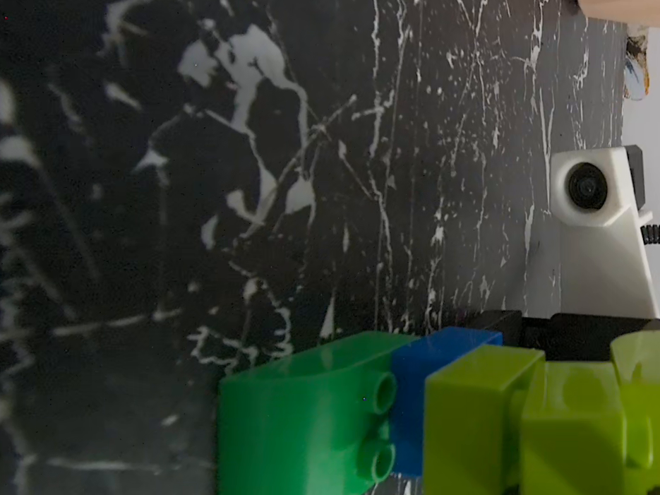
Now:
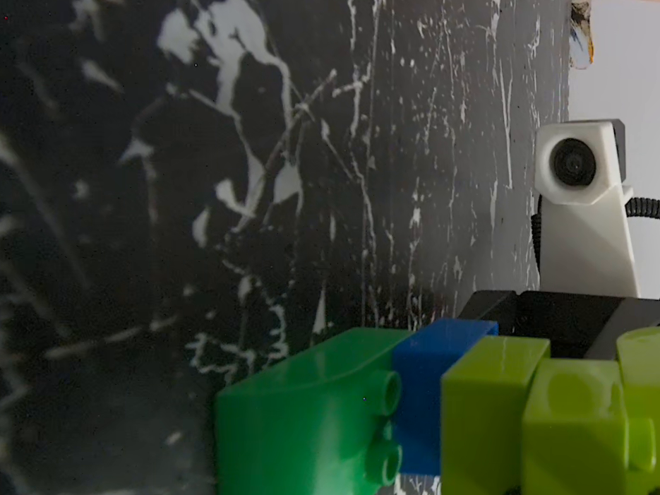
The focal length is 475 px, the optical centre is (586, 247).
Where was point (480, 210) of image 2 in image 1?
[513, 233]
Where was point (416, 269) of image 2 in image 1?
[436, 285]
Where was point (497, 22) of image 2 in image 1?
[537, 54]
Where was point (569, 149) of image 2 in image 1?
[583, 173]
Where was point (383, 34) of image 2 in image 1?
[409, 64]
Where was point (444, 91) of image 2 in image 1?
[474, 118]
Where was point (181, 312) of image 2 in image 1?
[184, 306]
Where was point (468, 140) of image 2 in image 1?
[501, 164]
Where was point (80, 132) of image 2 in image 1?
[99, 142]
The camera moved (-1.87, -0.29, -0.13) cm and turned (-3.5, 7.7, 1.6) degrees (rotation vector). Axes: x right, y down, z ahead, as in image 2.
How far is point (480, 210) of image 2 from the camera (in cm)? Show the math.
Match in image 1: (513, 233)
Lens distortion: small
Without the rotation = (513, 233) rotated by (3.5, -7.7, -1.6) degrees = (445, 206)
Parallax in x = 445 - 480 = -35 px
Pixels from centre = 445 - 586 = -141 px
Depth = (focal length * move right - pixels from centre * move ahead) / parallax = (475 * (-1.87) - (-141) * (-0.13)) / (-35) = (-888.25 - 18.33) / (-35) = -906.58 / (-35) = 25.9 cm
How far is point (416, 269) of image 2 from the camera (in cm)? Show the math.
Match in image 1: (436, 285)
Lens distortion: small
Without the rotation = (436, 285) rotated by (3.5, -7.7, -1.6) degrees = (364, 262)
Parallax in x = 364 - 416 = -52 px
Pixels from centre = 364 - 586 = -222 px
Depth = (focal length * move right - pixels from centre * move ahead) / parallax = (475 * (-1.87) - (-222) * (-0.13)) / (-52) = (-888.25 - 28.86) / (-52) = -917.11 / (-52) = 17.6 cm
